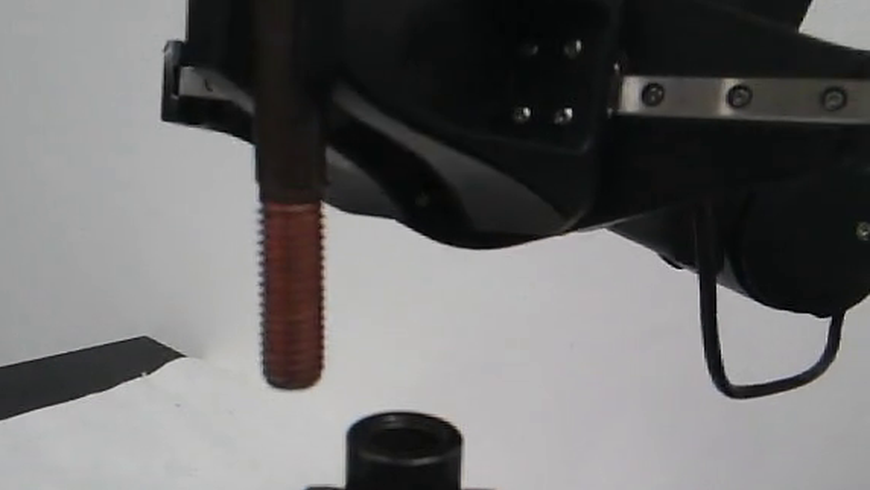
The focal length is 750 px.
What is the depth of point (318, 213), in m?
0.10
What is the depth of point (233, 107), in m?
0.19
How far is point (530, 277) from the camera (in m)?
0.70
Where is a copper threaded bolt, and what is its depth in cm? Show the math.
Location: (289, 225)
Endpoints: (292, 204), (292, 388)
Span in the image = 388 − 204 = 184 px
Physical span ≈ 2.6 cm
Distance = focal length × physical span / span in the image = 750 × 2.6 / 184 = 10.6 cm
